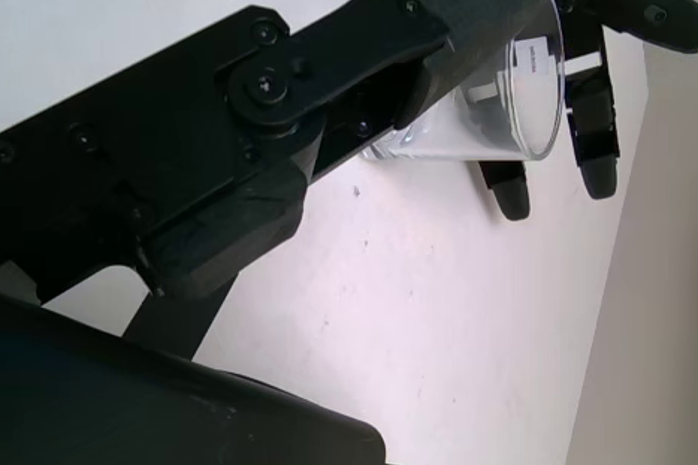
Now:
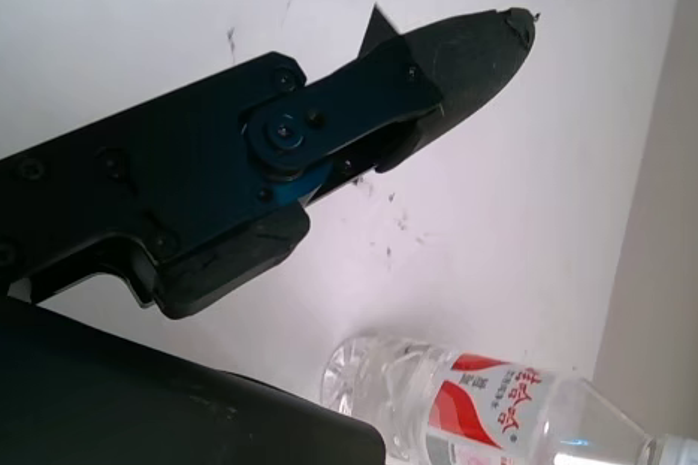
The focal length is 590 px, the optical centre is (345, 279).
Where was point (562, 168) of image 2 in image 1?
[478, 423]
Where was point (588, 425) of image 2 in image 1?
out of view
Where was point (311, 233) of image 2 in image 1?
out of view
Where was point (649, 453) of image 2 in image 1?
out of view
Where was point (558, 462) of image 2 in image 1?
out of view
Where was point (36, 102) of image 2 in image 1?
out of view
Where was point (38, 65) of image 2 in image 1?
out of view
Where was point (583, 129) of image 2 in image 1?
[506, 374]
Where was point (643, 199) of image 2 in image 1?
[574, 446]
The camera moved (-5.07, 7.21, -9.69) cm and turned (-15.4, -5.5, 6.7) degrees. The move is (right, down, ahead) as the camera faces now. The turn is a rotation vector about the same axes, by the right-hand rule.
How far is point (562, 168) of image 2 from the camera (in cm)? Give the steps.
Same point in image 1: (478, 423)
Lens distortion: small
Corrected for the turn = (478, 423) rotated by (15.4, 5.5, -6.7) degrees = (542, 244)
Shift in y = 244 - 168 = 76 px
Pixels from centre = 244 - 279 = -35 px
Depth = (focal length * move down - pixels from centre * move ahead) / shift = (590 * 7.21 - (-35) * (-9.69)) / 76 = (4253.9 - 339.15) / 76 = 3914.75 / 76 = 51.5 cm
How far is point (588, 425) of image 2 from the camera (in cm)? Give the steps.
Same point in image 1: out of view, so can't triangulate
Depth by eye: about 22.4 cm
